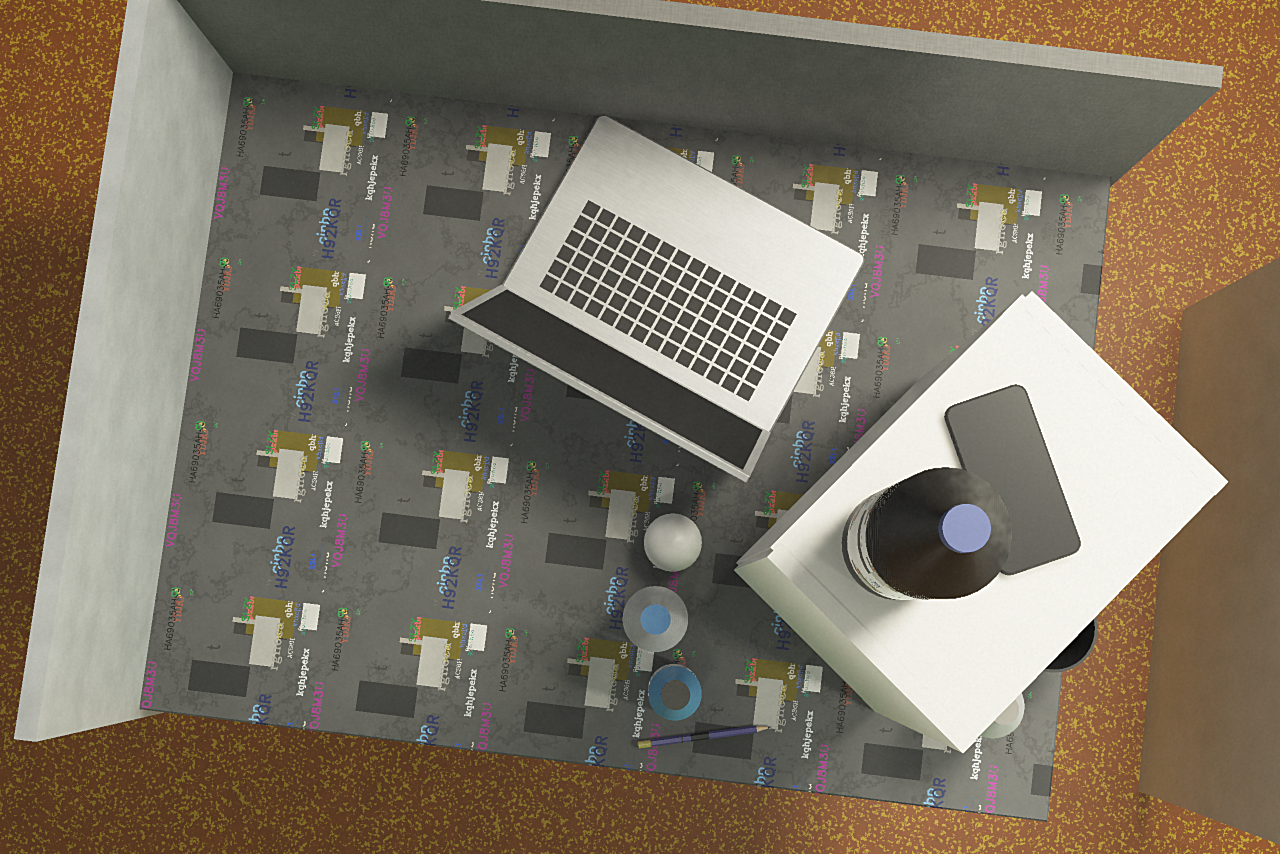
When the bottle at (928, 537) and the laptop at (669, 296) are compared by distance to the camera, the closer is the bottle.
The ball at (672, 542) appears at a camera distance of 1.9 m.
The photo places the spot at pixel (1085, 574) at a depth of 1.4 m.
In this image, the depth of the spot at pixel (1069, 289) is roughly 2.0 m.
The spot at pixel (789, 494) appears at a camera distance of 2.0 m.
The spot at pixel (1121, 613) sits 2.8 m from the camera.
